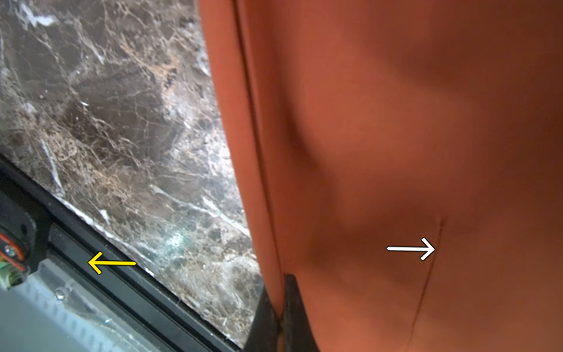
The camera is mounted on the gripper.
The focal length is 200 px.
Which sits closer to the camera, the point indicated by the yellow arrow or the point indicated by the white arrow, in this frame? point indicated by the white arrow
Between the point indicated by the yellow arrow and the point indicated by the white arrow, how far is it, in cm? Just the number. 23.9
